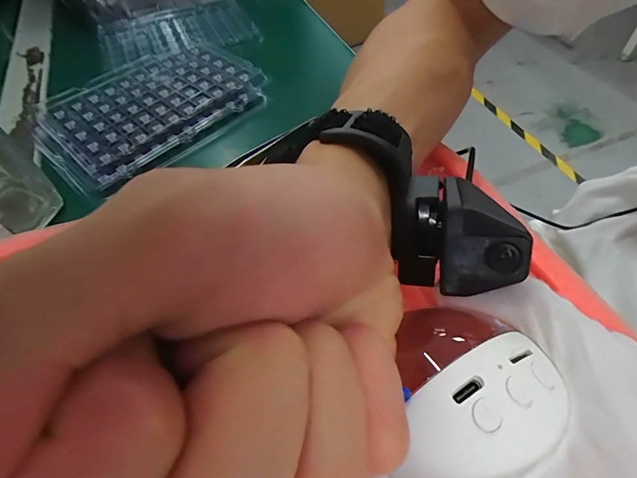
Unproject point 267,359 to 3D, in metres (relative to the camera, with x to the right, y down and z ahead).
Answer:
(-0.009, 0.020, 0.062)

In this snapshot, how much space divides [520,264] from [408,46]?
0.505 feet

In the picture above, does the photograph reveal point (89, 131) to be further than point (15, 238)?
Yes

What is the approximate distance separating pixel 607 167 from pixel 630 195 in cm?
124.7

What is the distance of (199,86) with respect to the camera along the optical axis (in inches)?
13.05

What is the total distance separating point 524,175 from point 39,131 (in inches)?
56.50

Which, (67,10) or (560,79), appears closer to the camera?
(67,10)

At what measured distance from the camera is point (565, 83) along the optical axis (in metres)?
1.866

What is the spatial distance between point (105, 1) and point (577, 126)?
5.346ft

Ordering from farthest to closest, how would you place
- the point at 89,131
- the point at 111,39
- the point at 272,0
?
the point at 272,0 > the point at 111,39 > the point at 89,131

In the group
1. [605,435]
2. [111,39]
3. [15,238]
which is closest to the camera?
[605,435]

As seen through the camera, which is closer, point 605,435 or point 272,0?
point 605,435

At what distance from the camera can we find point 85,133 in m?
0.301

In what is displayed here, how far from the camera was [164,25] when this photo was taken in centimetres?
44.3

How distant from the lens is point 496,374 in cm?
10.2

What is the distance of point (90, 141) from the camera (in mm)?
296

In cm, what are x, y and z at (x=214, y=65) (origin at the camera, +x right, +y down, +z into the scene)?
(-9.8, -16.2, 35.1)

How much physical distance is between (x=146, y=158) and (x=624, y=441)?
0.301 m

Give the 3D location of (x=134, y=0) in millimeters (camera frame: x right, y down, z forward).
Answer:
(-220, -285, 448)

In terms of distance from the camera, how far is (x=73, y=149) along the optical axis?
293mm

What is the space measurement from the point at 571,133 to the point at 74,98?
65.56 inches

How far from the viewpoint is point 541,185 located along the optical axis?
1.327 metres

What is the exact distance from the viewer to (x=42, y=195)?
262 millimetres
